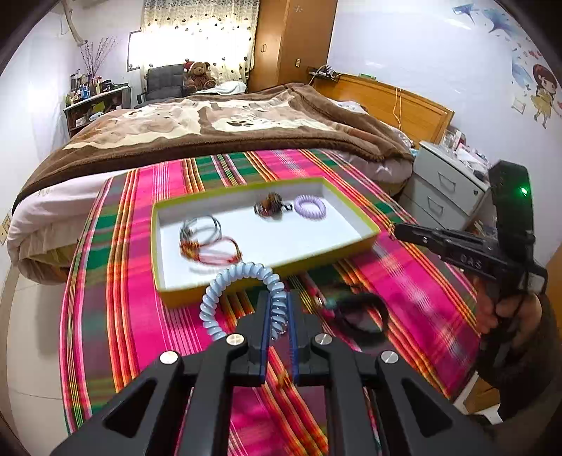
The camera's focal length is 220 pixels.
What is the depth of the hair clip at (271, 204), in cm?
32.0
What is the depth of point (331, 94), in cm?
161.2
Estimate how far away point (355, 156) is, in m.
0.734
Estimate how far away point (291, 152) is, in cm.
50.5
